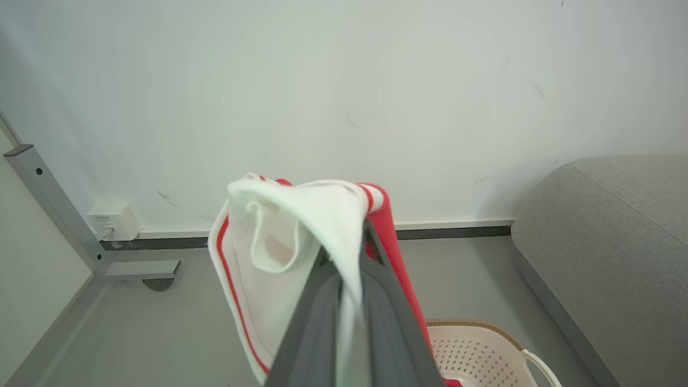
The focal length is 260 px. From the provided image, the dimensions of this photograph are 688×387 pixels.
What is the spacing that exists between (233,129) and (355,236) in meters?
0.594

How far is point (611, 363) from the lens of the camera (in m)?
0.412

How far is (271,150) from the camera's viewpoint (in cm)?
62.6

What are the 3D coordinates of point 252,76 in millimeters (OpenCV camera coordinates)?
(-186, -263, 530)

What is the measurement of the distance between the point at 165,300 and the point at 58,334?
0.204 meters

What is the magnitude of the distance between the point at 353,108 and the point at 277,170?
239mm

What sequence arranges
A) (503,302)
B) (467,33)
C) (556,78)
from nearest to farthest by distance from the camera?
(467,33) < (556,78) < (503,302)

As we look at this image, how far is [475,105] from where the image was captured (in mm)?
594

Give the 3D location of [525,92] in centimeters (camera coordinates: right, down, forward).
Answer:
(41.3, -25.5, 58.2)

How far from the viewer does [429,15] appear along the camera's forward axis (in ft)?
1.599

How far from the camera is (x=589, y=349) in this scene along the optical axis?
0.465 metres

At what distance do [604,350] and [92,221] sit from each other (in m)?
1.145

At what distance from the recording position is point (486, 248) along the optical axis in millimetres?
793

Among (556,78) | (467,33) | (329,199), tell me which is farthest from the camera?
(556,78)

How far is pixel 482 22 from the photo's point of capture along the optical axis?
0.498 meters

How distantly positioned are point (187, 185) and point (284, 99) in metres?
0.341

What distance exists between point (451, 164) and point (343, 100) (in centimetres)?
32.6

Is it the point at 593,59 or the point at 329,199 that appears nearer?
the point at 329,199

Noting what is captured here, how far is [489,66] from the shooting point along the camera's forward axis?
0.546m

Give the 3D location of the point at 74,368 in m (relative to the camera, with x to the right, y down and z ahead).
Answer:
(-0.555, 0.338, 0.502)

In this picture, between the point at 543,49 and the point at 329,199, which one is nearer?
the point at 329,199

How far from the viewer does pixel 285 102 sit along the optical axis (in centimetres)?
56.5

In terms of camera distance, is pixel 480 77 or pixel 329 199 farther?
pixel 480 77
